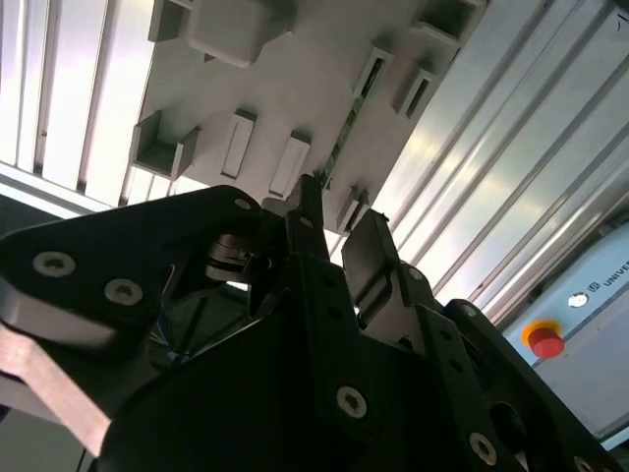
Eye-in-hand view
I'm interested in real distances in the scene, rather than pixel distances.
[INFO] the point at (x=50, y=67)–the point at (x=625, y=161) distance: 48 centimetres
[INFO] nearer item, the point at (x=192, y=28) vs the point at (x=572, y=446): the point at (x=572, y=446)
[INFO] depth of the point at (x=50, y=67): 31 centimetres
[INFO] camera range gap the point at (x=588, y=193) over the point at (x=266, y=397): 27 centimetres
[INFO] closer to viewer the point at (x=271, y=29) vs the point at (x=625, y=161): the point at (x=271, y=29)
[INFO] point-to-point distance the point at (x=271, y=29)–the point at (x=266, y=397): 17 centimetres
